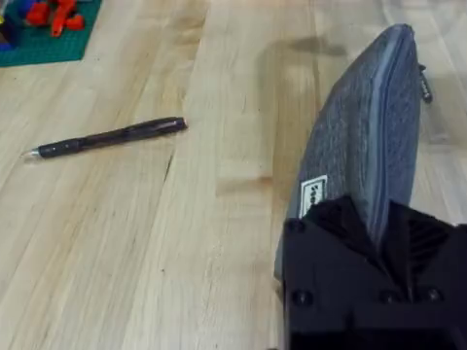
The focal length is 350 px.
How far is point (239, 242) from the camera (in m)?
0.263
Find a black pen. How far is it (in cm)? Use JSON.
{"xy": [155, 127], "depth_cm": 32.3}
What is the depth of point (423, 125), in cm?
32.8
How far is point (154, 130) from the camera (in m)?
0.323
